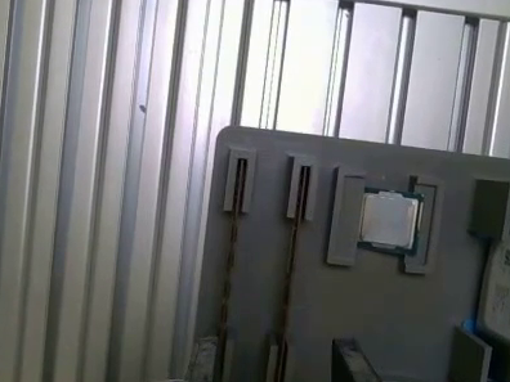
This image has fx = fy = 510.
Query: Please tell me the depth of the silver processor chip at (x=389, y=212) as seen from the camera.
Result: ~29.8 centimetres
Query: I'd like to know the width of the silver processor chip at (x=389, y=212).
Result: ~3.2 centimetres
